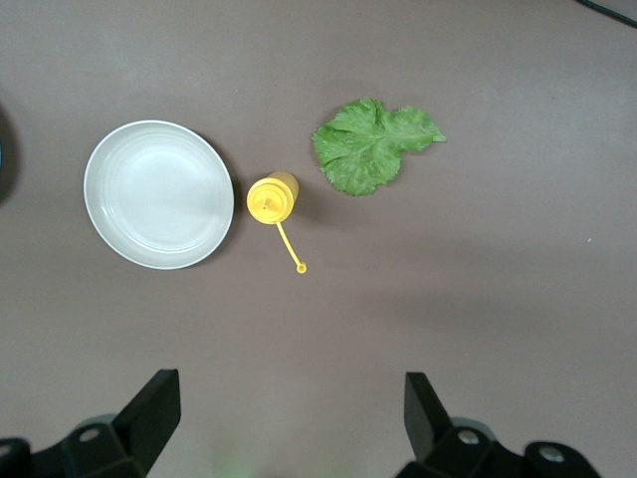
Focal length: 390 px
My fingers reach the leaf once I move 7 centimeters to the right, 14 centimeters up and 36 centimeters forward.
